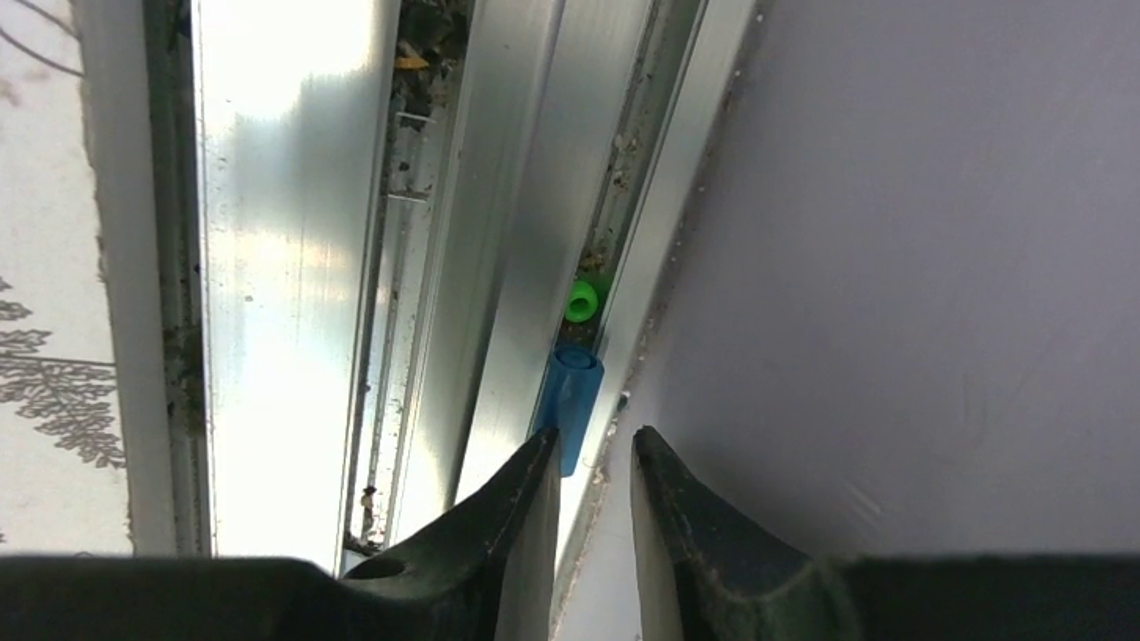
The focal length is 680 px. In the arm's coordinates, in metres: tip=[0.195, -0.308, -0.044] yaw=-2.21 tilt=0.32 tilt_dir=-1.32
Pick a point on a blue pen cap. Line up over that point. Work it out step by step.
Blue pen cap: at (567, 402)
Going straight down, the gripper lands at: (587, 420)
Gap right in the image ≈ -0.004 m
Gap up in the image ≈ 0.006 m
Image right, in the arm's axes = (cos(yaw), sin(yaw)) = (cos(-2.21), sin(-2.21)) = (-0.597, -0.803)
Image up, in the arm's axes = (-sin(yaw), cos(yaw)) = (0.803, -0.597)
Move = gap right × image right + gap up × image up = -0.004 × (-0.597, -0.803) + 0.006 × (0.803, -0.597) = (0.007, 0.000) m
Goal = tip + move = (0.195, -0.308) + (0.007, 0.000) = (0.202, -0.308) m
Length of the move = √(0.007² + 0.000²) = 0.007 m
Lined up to begin with (within 0.02 m)? 0.007 < 0.02, so yes
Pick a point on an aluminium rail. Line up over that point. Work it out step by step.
Aluminium rail: at (302, 208)
Going straight down, the gripper lands at: (587, 420)
Gap right in the image ≈ -0.042 m
Gap up in the image ≈ 0.066 m
Image right, in the arm's axes = (cos(yaw), sin(yaw)) = (cos(-2.21), sin(-2.21)) = (-0.597, -0.803)
Image up, in the arm's axes = (-sin(yaw), cos(yaw)) = (0.803, -0.597)
Move = gap right × image right + gap up × image up = -0.042 × (-0.597, -0.803) + 0.066 × (0.803, -0.597) = (0.078, -0.006) m
Goal = tip + move = (0.195, -0.308) + (0.078, -0.006) = (0.273, -0.314) m
Length of the move = √(0.078² + (-0.006)²) = 0.078 m
Lined up to begin with (within 0.02 m)? 0.078 ≥ 0.02, so no
